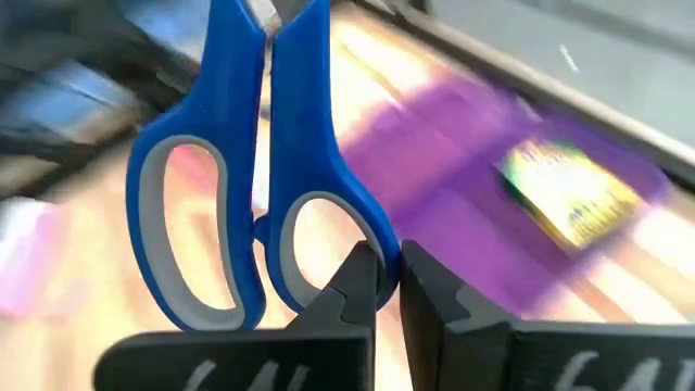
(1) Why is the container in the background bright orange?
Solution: It isn't orange; it's purple.
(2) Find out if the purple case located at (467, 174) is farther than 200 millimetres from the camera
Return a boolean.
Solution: true
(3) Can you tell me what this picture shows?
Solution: A black gripper holds a pair of blue and grey scissors by a handle above a blurry light wooden surface, with a purple container and a small yellow and green item in the background.
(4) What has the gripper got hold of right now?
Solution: A pair of scissors, by one handle
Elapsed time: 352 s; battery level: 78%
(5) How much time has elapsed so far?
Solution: 352 s
